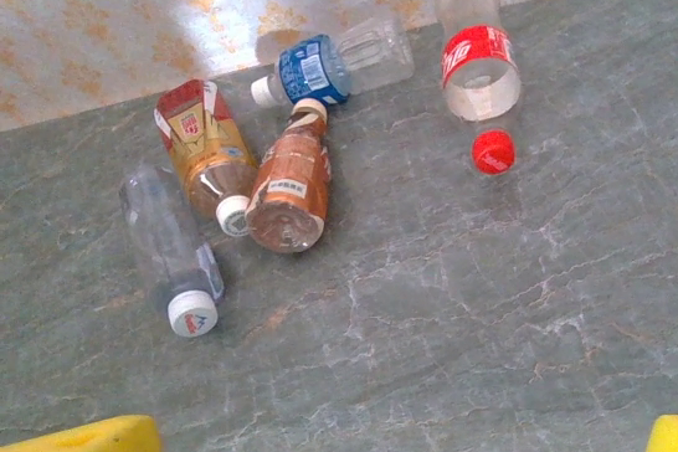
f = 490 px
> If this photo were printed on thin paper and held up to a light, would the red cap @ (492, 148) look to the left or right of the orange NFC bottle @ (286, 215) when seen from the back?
left
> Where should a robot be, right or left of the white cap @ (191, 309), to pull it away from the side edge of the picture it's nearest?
right
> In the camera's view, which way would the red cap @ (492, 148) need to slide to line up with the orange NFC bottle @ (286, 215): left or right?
left
